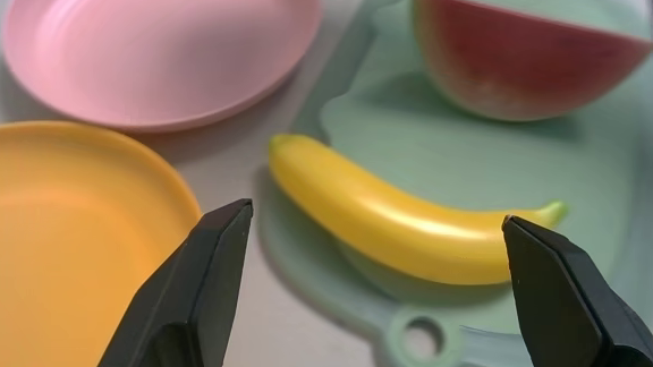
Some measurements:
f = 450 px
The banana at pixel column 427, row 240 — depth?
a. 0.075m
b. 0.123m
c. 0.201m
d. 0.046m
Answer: c
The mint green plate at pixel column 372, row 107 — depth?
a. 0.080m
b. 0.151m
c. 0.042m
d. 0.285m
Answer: d
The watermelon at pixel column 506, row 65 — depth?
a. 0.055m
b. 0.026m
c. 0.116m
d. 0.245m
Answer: d
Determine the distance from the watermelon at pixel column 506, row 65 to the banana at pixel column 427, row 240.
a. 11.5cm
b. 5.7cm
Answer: a
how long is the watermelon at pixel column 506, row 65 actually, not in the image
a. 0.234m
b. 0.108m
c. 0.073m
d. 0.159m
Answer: b
